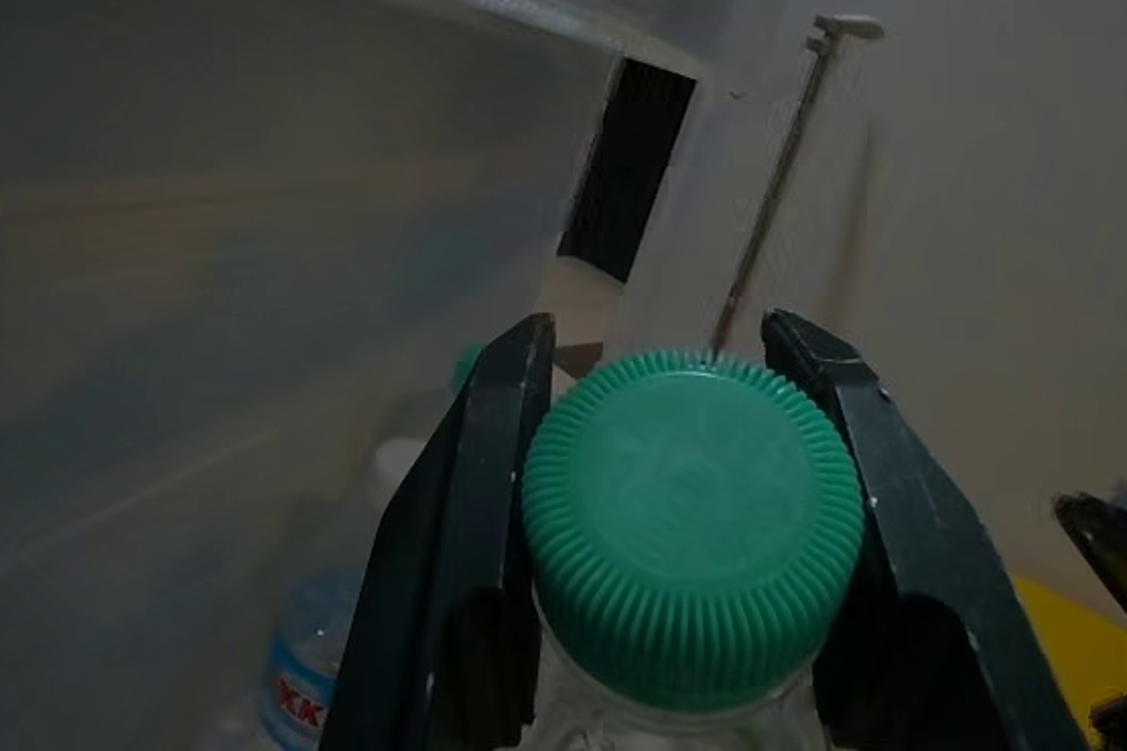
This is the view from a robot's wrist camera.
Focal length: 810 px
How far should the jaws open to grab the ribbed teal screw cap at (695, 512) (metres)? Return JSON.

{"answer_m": 0.03}

